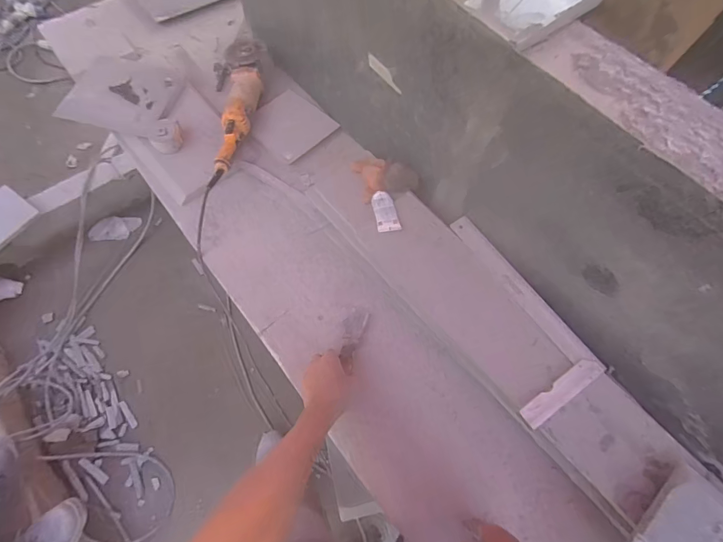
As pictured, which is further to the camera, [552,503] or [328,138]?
[328,138]

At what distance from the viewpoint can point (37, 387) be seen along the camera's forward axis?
1.355 metres

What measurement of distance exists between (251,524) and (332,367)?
252mm

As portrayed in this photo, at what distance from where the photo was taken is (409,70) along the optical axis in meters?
0.649

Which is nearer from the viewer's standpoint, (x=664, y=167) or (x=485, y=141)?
(x=664, y=167)

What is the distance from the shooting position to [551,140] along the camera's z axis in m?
0.508

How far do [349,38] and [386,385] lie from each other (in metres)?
0.652

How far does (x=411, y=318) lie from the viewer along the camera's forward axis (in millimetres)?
741

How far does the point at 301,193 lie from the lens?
33.93 inches

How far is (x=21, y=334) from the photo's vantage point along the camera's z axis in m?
1.483

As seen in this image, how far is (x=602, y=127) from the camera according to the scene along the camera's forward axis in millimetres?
444

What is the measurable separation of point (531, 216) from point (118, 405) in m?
1.500

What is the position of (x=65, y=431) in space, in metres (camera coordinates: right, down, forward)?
(-0.989, 0.538, 1.285)

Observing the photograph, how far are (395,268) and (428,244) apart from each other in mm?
78

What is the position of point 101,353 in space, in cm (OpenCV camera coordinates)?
(-99.3, 31.4, 146.7)

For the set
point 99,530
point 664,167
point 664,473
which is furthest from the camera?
point 99,530

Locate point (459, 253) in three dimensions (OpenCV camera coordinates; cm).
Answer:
(18.4, -3.3, 72.2)

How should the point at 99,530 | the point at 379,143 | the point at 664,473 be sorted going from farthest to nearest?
the point at 99,530
the point at 379,143
the point at 664,473

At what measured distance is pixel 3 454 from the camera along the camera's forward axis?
3.467 ft

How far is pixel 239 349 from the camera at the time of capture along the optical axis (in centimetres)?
146.0

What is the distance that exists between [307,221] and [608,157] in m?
0.562

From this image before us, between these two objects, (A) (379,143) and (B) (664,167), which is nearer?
(B) (664,167)

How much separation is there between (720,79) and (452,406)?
4.330ft
